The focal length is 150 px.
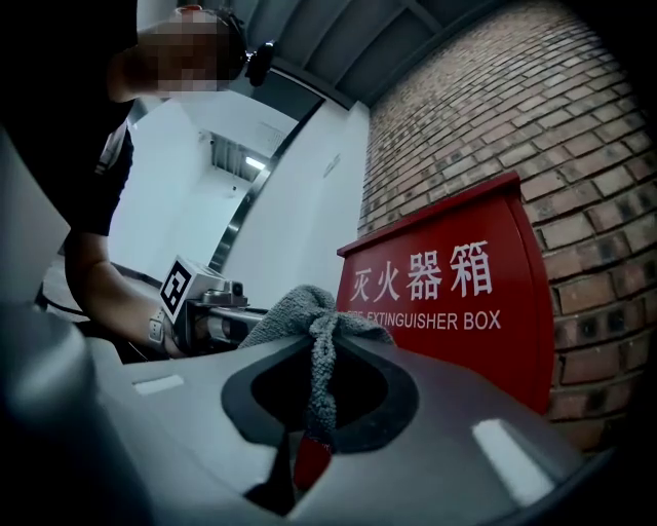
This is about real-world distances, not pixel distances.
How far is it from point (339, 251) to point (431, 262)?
0.228 m

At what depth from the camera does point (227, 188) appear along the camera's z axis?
3.318m

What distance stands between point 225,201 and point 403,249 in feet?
13.536

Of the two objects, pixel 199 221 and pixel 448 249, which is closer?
pixel 448 249

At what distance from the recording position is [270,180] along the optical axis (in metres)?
0.764

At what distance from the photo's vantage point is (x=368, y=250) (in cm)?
30.7

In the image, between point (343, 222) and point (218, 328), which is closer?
point (218, 328)

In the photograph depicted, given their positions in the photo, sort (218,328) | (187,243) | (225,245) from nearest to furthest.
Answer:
1. (218,328)
2. (225,245)
3. (187,243)

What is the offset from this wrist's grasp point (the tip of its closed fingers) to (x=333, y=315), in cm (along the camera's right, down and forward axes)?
(1.1, -0.9, 0.5)

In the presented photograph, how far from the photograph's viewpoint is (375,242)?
29.4cm

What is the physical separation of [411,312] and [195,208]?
4.232 metres

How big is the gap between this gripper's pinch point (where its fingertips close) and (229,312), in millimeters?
95

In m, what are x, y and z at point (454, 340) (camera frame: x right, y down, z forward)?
(0.133, 0.087, 0.124)

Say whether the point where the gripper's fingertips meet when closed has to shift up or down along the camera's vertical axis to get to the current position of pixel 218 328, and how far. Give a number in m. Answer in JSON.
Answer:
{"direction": "down", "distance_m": 0.020}

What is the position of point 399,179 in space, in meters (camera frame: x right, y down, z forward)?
(0.316, -0.338, 0.598)

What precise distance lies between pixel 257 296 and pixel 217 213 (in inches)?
137.15

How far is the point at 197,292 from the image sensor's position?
14.2 centimetres

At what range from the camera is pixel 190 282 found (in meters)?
0.134

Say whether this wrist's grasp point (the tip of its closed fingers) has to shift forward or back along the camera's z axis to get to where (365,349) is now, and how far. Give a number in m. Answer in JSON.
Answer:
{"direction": "back", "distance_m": 0.029}

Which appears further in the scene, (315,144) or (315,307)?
(315,144)

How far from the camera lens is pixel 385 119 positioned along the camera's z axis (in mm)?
953

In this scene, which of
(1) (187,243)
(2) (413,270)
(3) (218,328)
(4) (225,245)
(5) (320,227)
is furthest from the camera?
(1) (187,243)

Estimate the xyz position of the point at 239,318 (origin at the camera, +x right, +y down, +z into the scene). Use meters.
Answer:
(-0.084, 0.059, 0.132)

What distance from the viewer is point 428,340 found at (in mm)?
147

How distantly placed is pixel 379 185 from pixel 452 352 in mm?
774

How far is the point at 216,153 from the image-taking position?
297.6cm

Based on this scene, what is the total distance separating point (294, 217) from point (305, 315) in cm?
72.1
